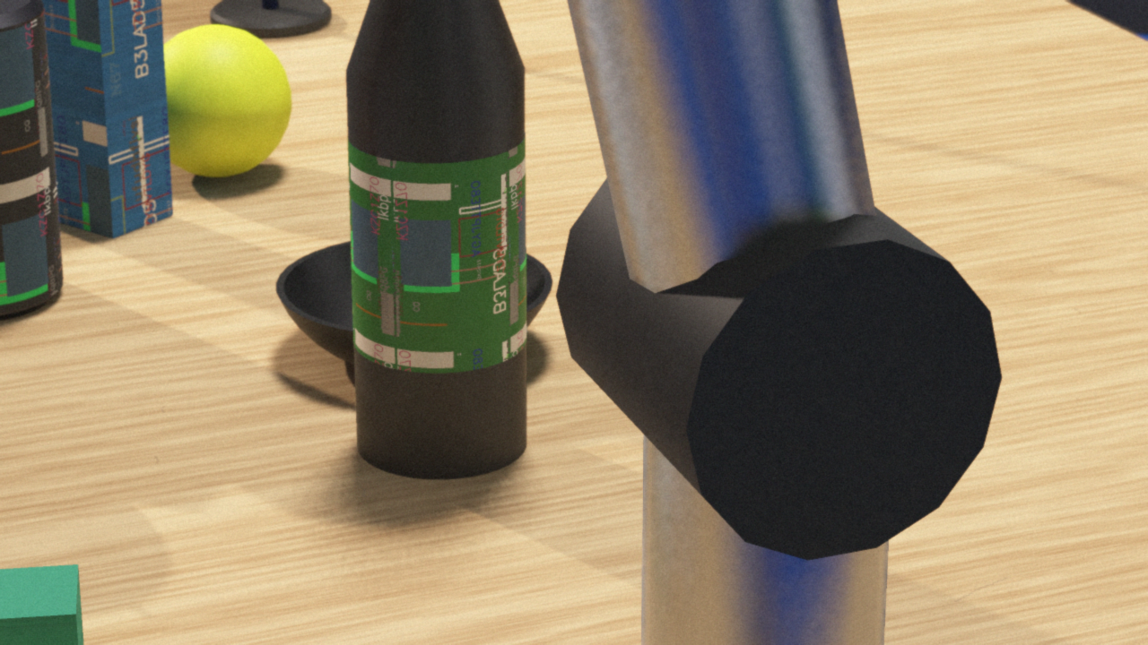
[INFO] straight-line distance the ball located at column 223, row 100 to the spot at pixel column 380, row 199 (cm): 29.9
[INFO] estimated depth of the ball located at column 223, row 100 (cm): 124.2
[INFO] far object the spot at pixel column 405, row 452 vs the spot at pixel column 804, row 456: spot at pixel column 405, row 452
[INFO] the spot at pixel column 556, row 16 depth (from camera) (cm): 151.7
[INFO] the spot at pixel column 380, row 199 camera distance (cm): 96.1
[INFO] which farther the spot at pixel column 439, row 310 or the spot at pixel column 576, row 120: spot at pixel column 576, row 120
[INFO] the spot at pixel column 439, row 310 to the spot at pixel column 804, row 456 straight line (cm): 30.9
